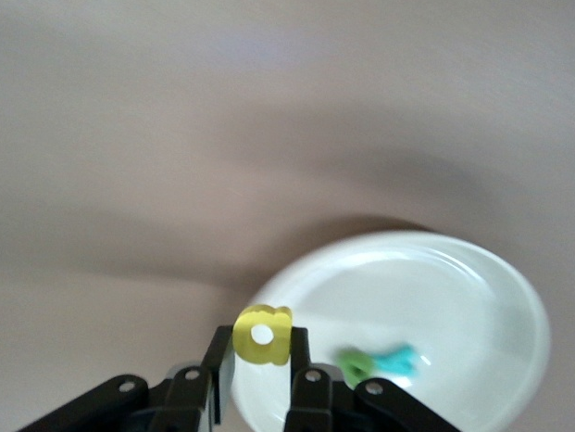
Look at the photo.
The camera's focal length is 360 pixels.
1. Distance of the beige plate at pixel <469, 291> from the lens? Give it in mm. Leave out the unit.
226
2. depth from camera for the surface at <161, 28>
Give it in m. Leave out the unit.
0.174
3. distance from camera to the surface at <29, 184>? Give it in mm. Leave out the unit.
202
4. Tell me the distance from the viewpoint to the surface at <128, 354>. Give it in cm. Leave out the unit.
25.1
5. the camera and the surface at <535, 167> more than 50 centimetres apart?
Nope
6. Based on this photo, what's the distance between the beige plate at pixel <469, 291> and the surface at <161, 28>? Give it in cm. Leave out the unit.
23.2
